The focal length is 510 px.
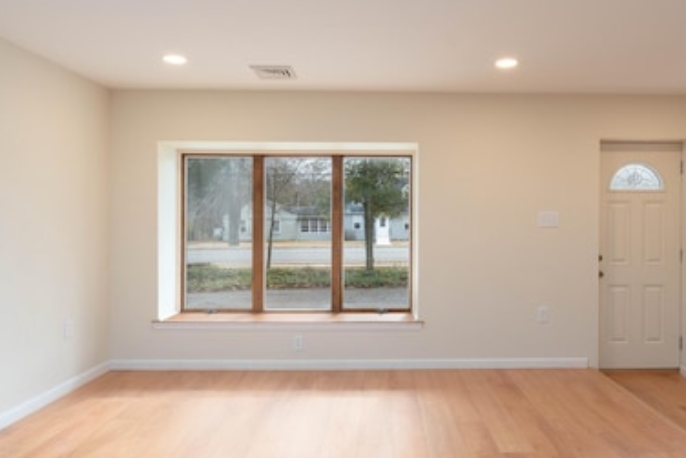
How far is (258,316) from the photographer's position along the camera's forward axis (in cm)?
486

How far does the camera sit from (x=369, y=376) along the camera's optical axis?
4.32m

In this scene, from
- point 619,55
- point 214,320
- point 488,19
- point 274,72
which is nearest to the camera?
point 488,19

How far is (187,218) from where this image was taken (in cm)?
510

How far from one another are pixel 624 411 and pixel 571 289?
50.1 inches

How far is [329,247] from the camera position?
5025 millimetres

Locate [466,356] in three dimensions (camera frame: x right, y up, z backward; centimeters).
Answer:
(110, -113, -445)

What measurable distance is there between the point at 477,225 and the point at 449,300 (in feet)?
2.31

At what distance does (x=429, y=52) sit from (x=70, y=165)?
9.29ft

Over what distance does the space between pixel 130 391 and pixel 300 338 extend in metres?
1.36

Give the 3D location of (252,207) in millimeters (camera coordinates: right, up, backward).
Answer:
(-838, 204, -5056)

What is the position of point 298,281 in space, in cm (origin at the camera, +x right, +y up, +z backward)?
(-41, -52, -504)

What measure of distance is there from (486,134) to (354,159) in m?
1.28

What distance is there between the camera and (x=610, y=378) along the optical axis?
165 inches

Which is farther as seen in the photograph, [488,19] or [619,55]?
[619,55]

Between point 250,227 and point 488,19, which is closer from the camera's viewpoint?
point 488,19

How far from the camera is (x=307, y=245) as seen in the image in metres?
5.04

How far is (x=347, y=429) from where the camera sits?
10.5 ft

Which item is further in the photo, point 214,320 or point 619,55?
point 214,320

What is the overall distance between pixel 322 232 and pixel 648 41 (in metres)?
3.13

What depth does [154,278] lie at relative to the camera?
4672mm

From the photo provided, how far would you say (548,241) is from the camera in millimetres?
4402

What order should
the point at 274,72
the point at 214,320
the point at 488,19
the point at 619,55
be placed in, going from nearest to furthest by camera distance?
the point at 488,19, the point at 619,55, the point at 274,72, the point at 214,320
